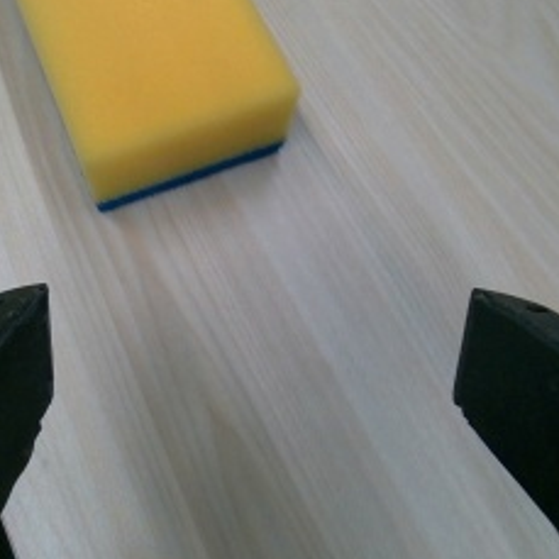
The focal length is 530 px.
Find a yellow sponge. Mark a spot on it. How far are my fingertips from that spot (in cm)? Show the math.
Where the fingertips would meet: at (243, 304), depth ≈ 11.2 cm
Yellow sponge: at (174, 89), depth ≈ 15.5 cm
Ahead = object depth − fingertip depth = 15.5 − 11.2 = 4.3 cm
Right of the fingertips ≈ -1.7 cm
Down from the fingertips ≈ -6.0 cm
Straight-line distance = √(ahead² + right² + down²) = √(4.3² + (-1.7)² + (-6.0)²) = 7.6 cm
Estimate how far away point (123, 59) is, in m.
0.157
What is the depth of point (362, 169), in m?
0.188
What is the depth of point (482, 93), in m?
0.200
